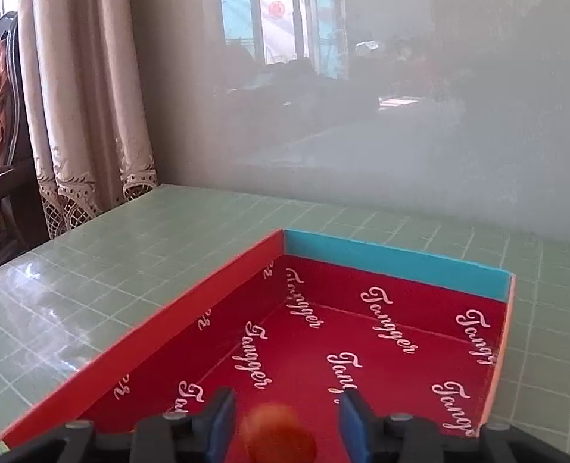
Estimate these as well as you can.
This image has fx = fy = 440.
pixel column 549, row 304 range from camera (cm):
31
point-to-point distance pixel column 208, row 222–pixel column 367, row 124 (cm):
22
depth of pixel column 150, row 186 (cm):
70
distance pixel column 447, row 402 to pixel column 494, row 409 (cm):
3
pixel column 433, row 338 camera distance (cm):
28
